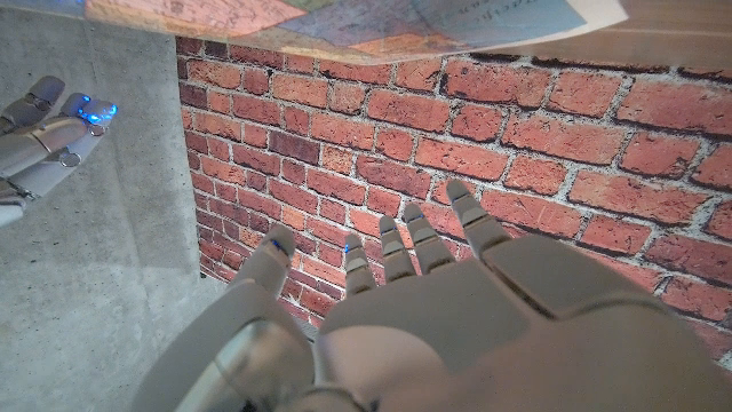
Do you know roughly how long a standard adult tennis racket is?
A standard adult tennis racket is about 27 inches, or 69 centimetres, long.
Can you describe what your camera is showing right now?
A grey robotic hand is stretched out in front of a brick surface, with part of another robotic hand at the left over grey concrete and a colourful printed sheet along the top.
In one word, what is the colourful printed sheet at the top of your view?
Map
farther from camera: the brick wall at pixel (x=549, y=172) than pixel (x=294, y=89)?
No.
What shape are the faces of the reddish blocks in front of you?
Roughly rectangular
